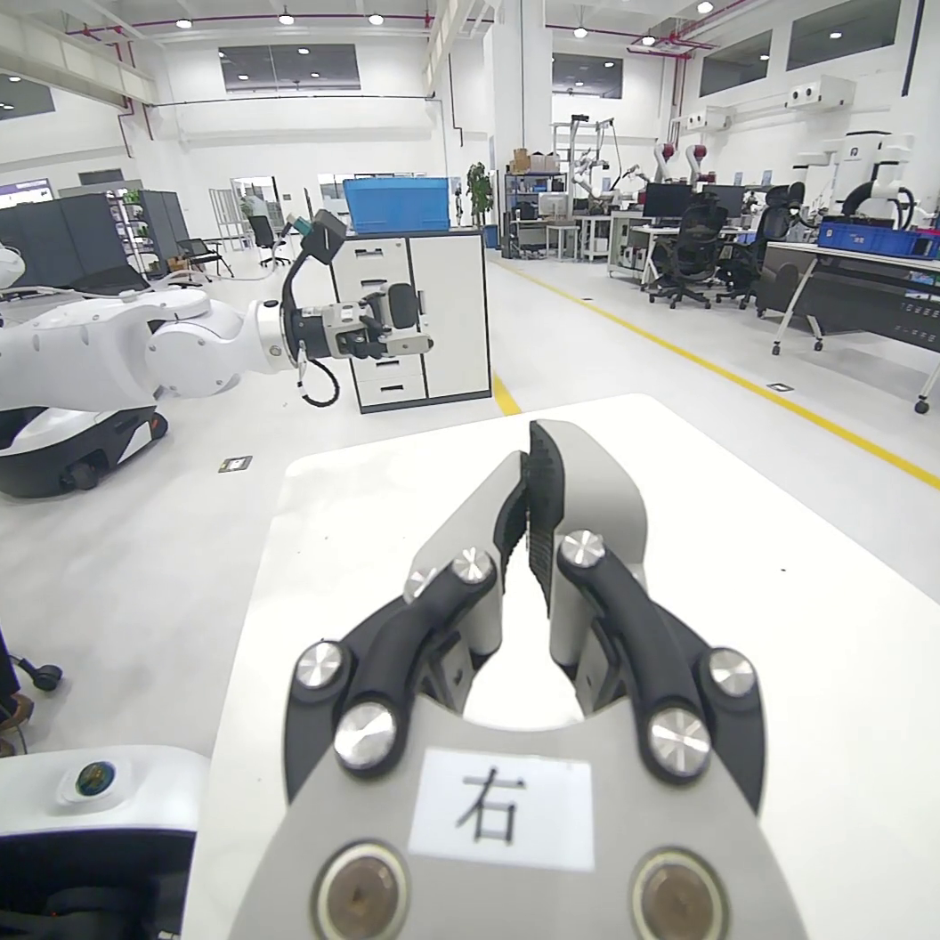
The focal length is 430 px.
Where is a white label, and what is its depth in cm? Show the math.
Position in the image: (480, 807)
Edge pixels: (416, 801), (592, 816)
Apparent size = √((592 − 416)² + (816 − 801)²) = 177 px
True size ≈ 2.4 cm
Distance = focal length × true size ÷ apparent size = 430 × 2.4 ÷ 177 = 5.8 cm
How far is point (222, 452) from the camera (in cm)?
215.1
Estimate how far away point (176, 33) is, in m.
4.883
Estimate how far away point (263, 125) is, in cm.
592.1
